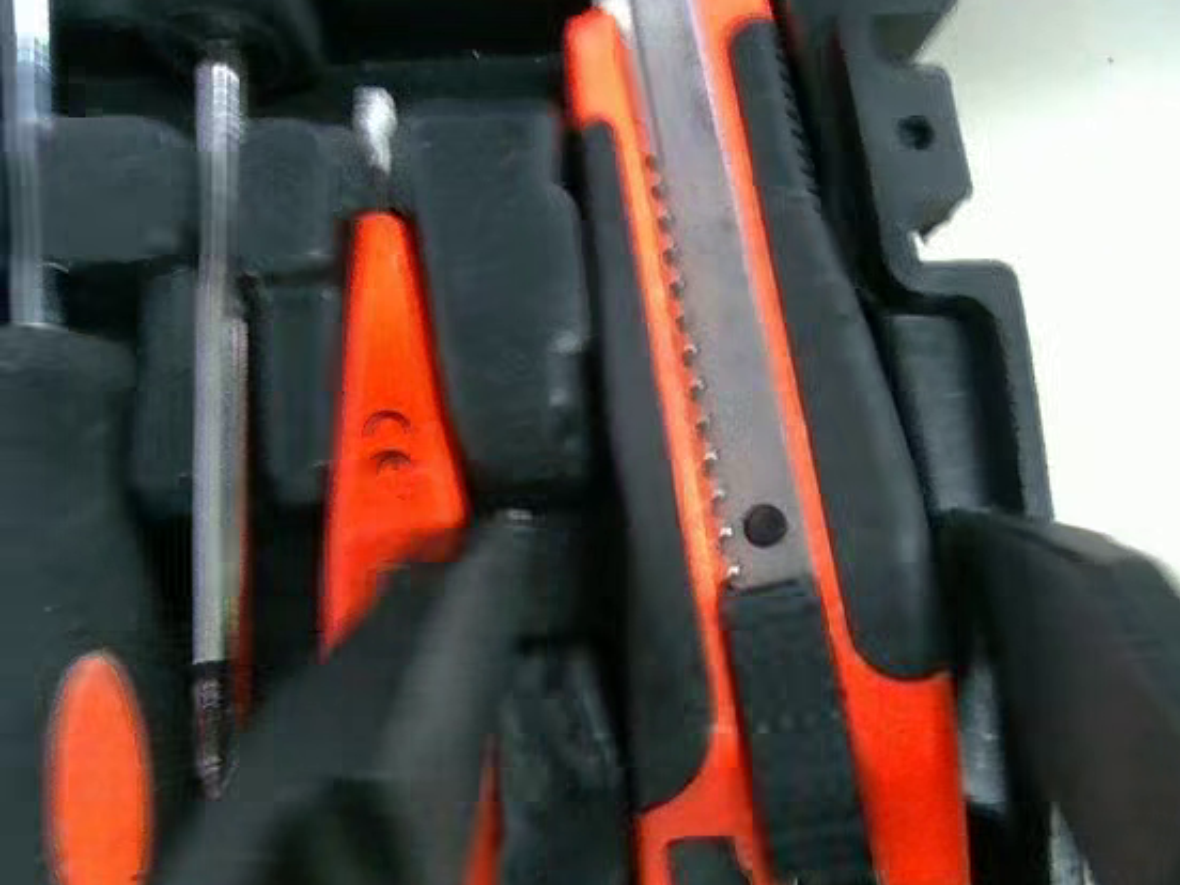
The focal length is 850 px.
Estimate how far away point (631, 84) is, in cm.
11.0
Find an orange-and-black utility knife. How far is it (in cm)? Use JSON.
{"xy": [800, 802], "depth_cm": 9.3}
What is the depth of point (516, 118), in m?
0.106
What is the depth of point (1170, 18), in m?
0.142
